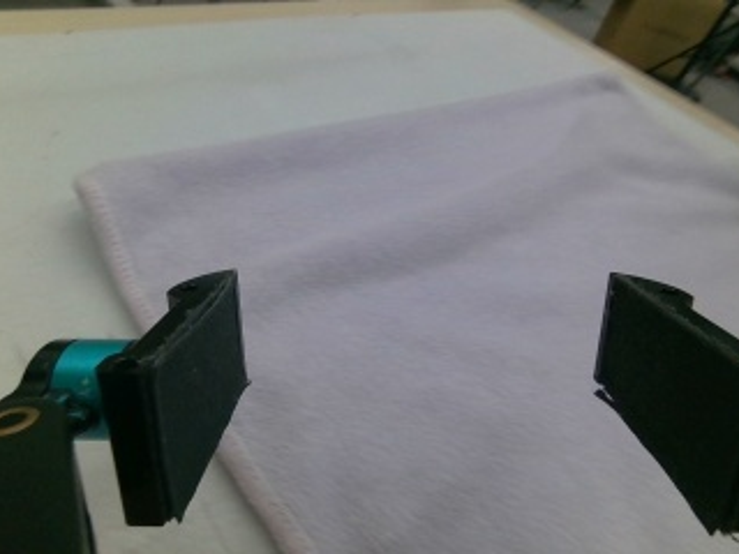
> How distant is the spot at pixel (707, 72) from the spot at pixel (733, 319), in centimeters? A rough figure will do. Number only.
304
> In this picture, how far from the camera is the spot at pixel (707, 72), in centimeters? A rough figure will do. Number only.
258
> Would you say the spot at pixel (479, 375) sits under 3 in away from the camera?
no
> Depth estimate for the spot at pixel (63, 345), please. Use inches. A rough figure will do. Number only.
3
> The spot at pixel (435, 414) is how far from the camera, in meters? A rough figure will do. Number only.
0.16
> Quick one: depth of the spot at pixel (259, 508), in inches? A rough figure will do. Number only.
5
